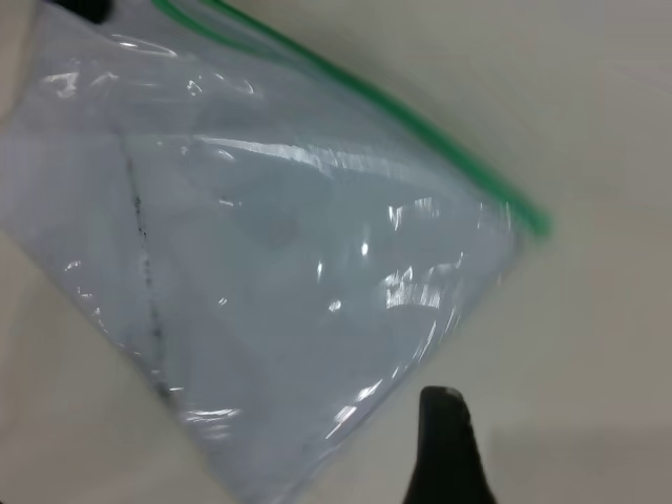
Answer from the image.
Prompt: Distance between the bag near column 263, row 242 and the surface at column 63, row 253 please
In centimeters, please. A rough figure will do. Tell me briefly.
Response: roughly 15 cm

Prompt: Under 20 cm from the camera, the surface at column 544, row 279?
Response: nope

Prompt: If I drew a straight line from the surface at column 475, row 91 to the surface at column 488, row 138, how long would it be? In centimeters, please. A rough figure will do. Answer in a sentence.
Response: I get 3 cm.

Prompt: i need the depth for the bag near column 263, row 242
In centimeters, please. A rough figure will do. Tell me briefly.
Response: Close to 42 cm.

